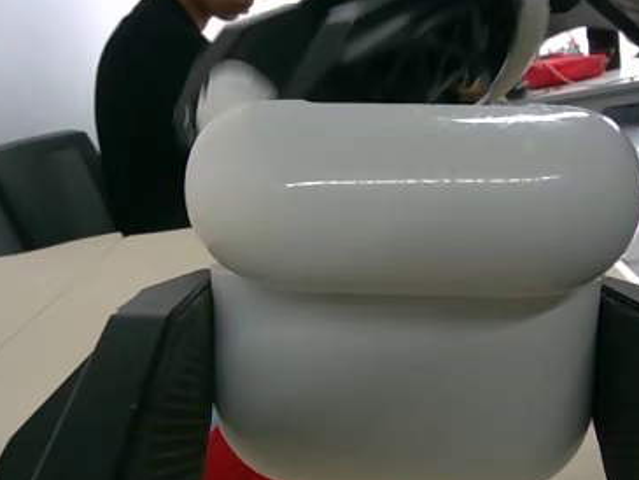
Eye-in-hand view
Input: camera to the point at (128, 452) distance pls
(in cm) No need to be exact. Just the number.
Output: 6
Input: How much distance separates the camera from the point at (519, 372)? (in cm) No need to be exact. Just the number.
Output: 8
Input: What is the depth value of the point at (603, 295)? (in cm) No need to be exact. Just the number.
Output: 9
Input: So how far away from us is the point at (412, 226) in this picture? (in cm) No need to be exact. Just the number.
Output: 8
